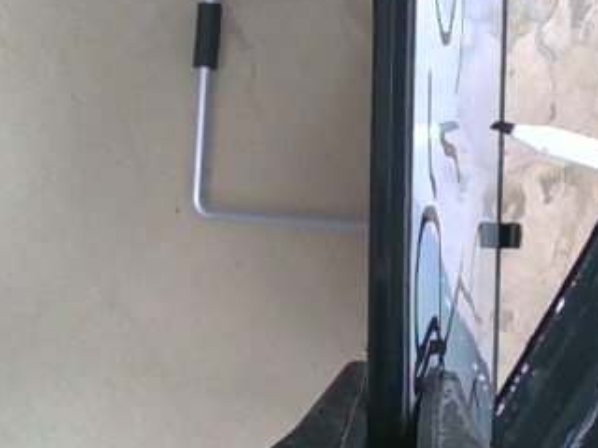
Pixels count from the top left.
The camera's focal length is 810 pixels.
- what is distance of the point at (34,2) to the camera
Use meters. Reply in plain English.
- In camera coordinates, the point at (34,2) has a depth of 0.322 meters.
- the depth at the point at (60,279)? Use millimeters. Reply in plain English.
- The range from the camera to the point at (60,279) is 330 millimeters.
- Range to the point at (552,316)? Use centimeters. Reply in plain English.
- In this image, the depth of the point at (552,316) is roughly 44.8 centimeters.
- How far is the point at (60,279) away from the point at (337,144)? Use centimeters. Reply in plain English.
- The distance separating the point at (60,279) and the point at (337,144) is roughly 13.4 centimeters.
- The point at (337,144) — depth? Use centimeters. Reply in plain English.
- The z-distance from the camera to the point at (337,144) is 38.0 centimeters.
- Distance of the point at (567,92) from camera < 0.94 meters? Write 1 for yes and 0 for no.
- 1
